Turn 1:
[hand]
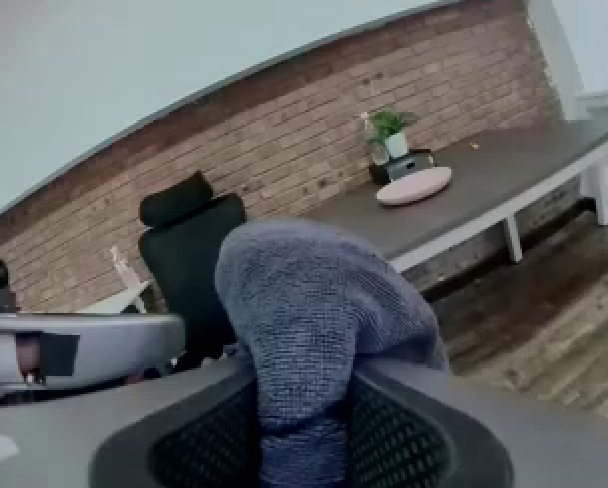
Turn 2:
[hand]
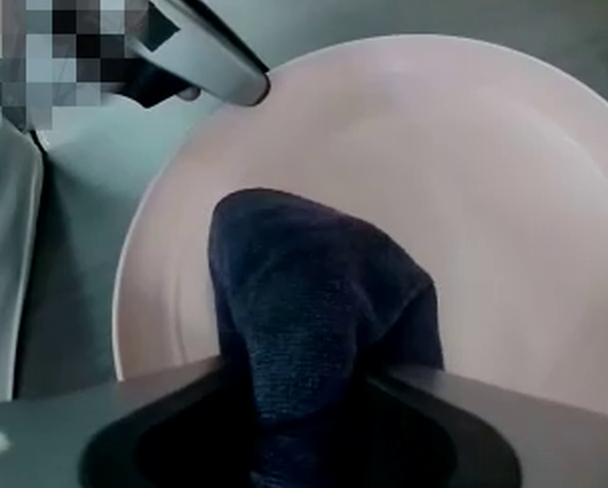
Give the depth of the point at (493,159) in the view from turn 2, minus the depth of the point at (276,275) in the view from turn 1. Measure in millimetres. 37 mm
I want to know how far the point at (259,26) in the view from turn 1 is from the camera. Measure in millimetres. 1049 mm
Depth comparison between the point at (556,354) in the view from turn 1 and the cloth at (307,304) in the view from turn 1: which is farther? the point at (556,354) in the view from turn 1
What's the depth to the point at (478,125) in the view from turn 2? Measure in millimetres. 145 mm
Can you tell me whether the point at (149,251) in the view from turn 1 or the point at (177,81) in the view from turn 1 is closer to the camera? the point at (177,81) in the view from turn 1
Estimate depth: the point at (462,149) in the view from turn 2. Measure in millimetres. 147 mm
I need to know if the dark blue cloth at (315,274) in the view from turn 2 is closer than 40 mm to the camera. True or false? false
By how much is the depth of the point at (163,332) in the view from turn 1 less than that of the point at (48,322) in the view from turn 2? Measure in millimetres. 37 mm
